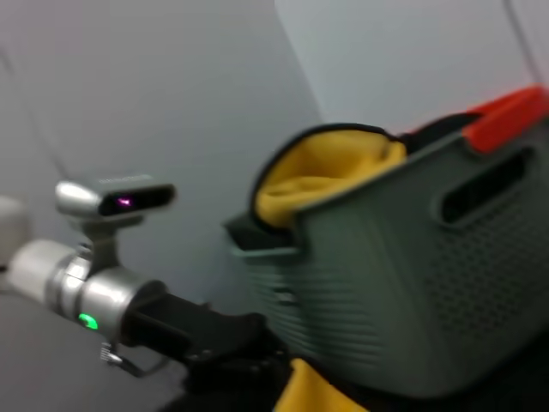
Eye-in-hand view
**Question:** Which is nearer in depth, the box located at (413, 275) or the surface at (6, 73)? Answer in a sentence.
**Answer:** The box located at (413, 275) is closer to the camera.

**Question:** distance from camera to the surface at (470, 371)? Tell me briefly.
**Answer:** Close to 44.2cm.

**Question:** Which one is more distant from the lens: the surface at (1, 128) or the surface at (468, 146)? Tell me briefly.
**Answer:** Farther: the surface at (1, 128)

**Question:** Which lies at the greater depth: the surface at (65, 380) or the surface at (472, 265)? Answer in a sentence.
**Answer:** The surface at (65, 380) is the more distant one.

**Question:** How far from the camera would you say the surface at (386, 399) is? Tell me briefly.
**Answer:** Roughly 49.4cm from the viewpoint.

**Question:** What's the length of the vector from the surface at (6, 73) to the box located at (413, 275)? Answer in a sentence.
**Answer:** It's about 56.1cm.

